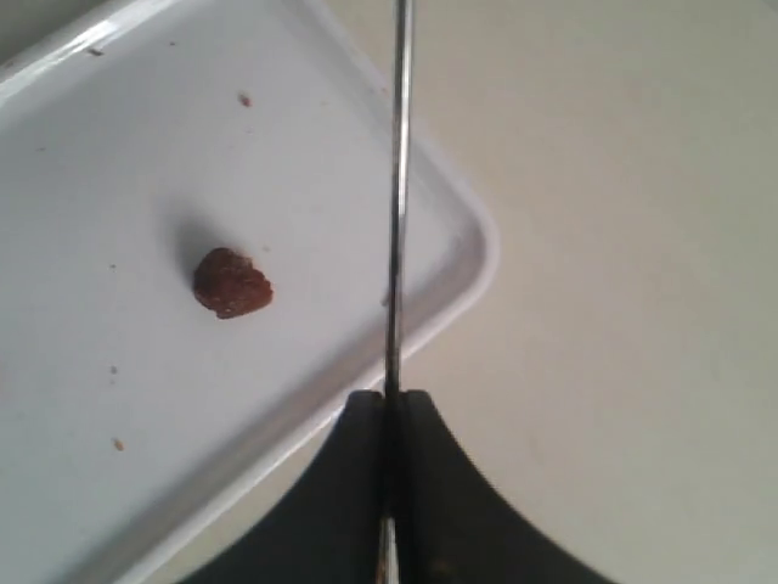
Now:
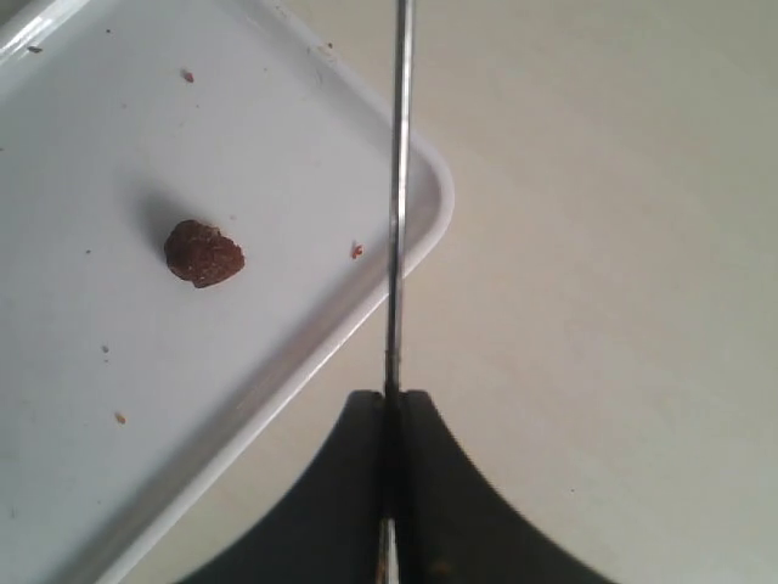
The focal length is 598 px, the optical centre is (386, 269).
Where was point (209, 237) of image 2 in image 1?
[240, 268]
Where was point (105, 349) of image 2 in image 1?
[113, 371]
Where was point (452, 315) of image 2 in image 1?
[481, 383]
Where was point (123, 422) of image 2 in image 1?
[121, 449]
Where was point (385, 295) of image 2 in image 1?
[414, 352]
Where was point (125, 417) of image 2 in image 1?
[124, 445]
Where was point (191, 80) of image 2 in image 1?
[247, 105]
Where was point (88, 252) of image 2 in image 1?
[115, 264]
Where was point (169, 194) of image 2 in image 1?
[207, 216]
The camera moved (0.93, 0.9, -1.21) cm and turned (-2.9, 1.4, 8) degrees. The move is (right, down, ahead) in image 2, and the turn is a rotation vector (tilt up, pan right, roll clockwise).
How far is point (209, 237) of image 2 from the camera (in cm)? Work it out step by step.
Match in image 1: (240, 268)
Lens distortion: small
Corrected for the turn = (240, 268) rotated by (2.9, -1.4, -8) degrees = (224, 259)
Shift in y = 259 - 237 = 22 px
Pixels from centre = 259 - 269 = -10 px
Depth = (focal length * move down - pixels from centre * move ahead) / shift = (598 * 0.9 - (-10) * (-1.21)) / 22 = (538.2 - 12.1) / 22 = 526.1 / 22 = 23.9 cm
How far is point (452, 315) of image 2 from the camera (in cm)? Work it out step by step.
Match in image 1: (481, 383)
Lens distortion: small
Corrected for the turn = (481, 383) rotated by (2.9, -1.4, -8) degrees = (478, 339)
Shift in x = 478 - 452 = 26 px
Pixels from centre = 478 - 386 = 92 px
Depth = (focal length * move right - pixels from centre * move ahead) / shift = (598 * 0.93 - 92 * (-1.21)) / 26 = (556.14 - (-111.32)) / 26 = 667.46 / 26 = 25.7 cm
